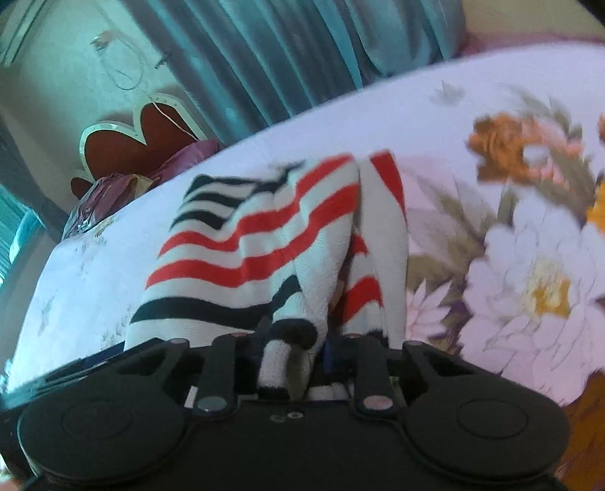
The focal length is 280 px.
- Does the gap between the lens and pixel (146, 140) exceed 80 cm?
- yep
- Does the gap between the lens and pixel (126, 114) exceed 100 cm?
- yep
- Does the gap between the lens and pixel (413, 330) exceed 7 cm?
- yep
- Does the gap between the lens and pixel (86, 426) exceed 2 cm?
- yep
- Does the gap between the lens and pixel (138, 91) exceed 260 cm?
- nope
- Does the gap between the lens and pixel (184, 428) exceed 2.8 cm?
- yep
